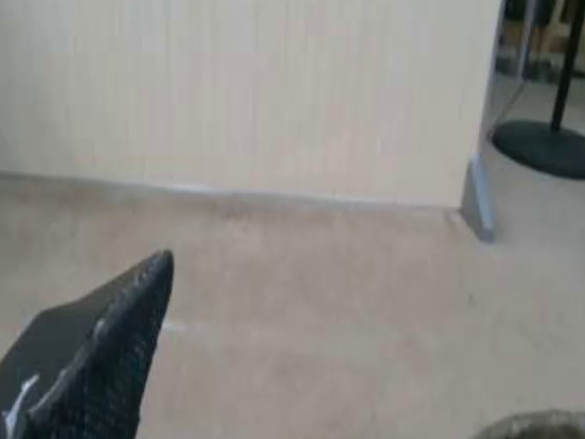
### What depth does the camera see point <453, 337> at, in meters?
0.875 m

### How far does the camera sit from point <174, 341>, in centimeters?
80.4 cm

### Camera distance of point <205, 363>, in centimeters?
77.1 cm

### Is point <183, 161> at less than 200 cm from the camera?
yes

